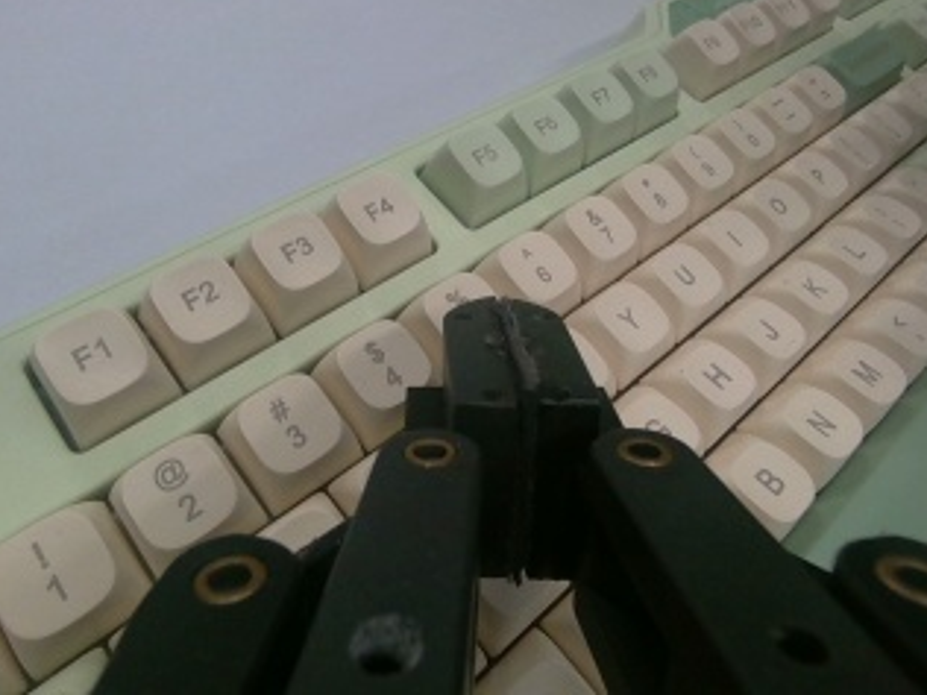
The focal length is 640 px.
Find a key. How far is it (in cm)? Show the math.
Location: (101, 370)
Endpoints: (71, 321), (130, 423)
Apparent size = √((130 − 71)² + (423 − 321)²) = 118 px
Physical size ≈ 1.8 cm
Depth = focal length × physical size ÷ apparent size = 640 × 1.8 ÷ 118 = 9.8 cm
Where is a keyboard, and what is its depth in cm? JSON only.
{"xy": [740, 195], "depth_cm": 15.2}
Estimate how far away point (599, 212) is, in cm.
13.5
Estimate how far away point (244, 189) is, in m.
0.174
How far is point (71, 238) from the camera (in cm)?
15.8
